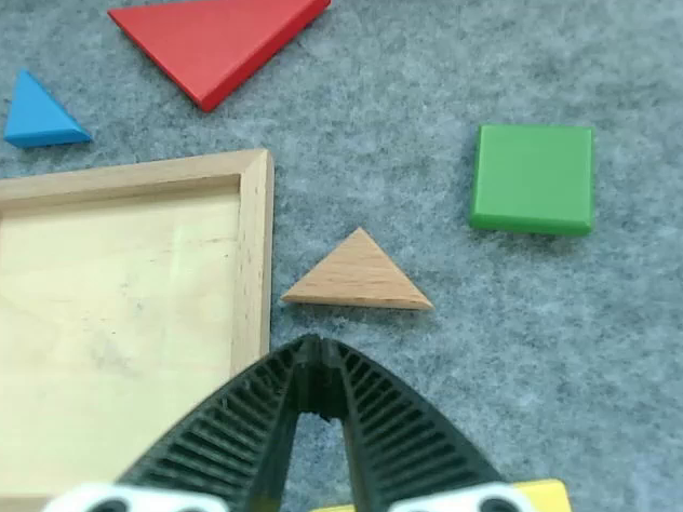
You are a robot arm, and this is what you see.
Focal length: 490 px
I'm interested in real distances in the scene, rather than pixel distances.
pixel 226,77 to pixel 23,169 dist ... 3.6 in
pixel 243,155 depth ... 6.9 in
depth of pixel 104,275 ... 6.9 in
